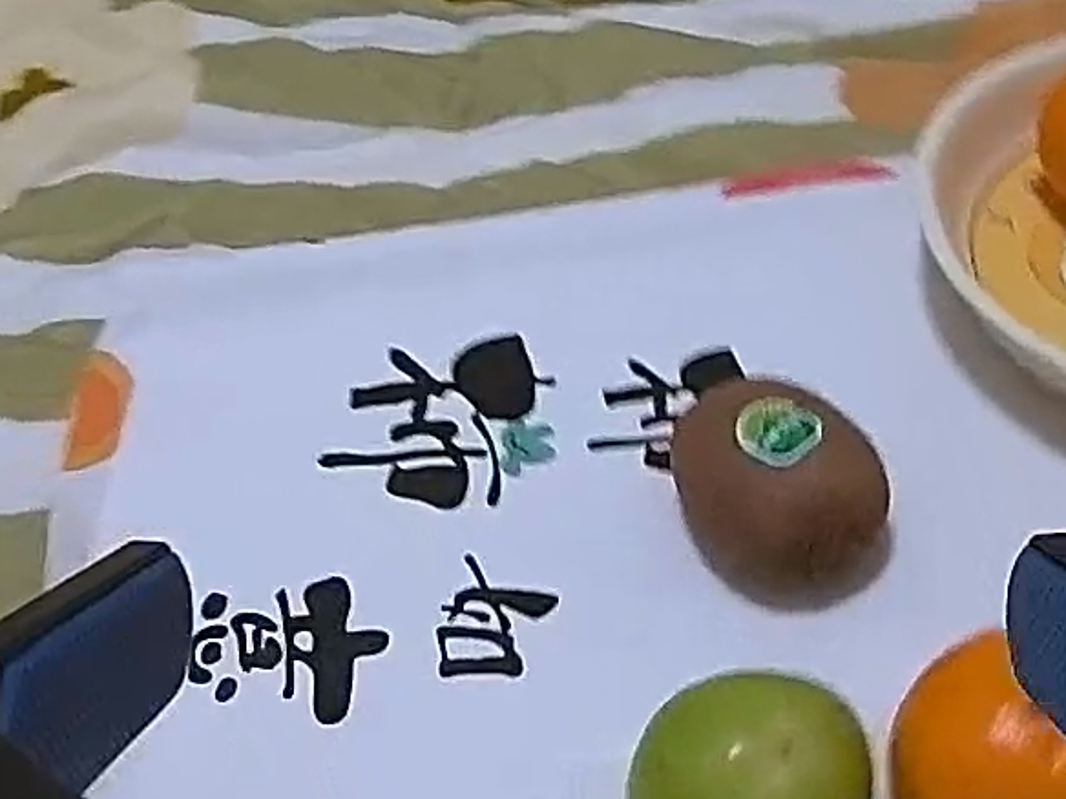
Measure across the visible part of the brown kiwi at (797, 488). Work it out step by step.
True span ≈ 5.3 cm
Endpoints: (678, 488), (888, 488)
Span in the image = 888 − 678 = 210 px
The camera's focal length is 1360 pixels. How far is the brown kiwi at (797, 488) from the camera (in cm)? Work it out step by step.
Distance from the camera = focal length × true span ÷ span in the image = 1360 × 5.3 ÷ 210 = 34.3 cm
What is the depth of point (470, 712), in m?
0.326
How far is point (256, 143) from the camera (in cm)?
86.1
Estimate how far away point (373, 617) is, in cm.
35.1
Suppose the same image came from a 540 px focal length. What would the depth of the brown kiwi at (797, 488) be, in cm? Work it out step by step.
Distance from the camera = focal length × true span ÷ span in the image = 540 × 5.3 ÷ 210 = 13.6 cm
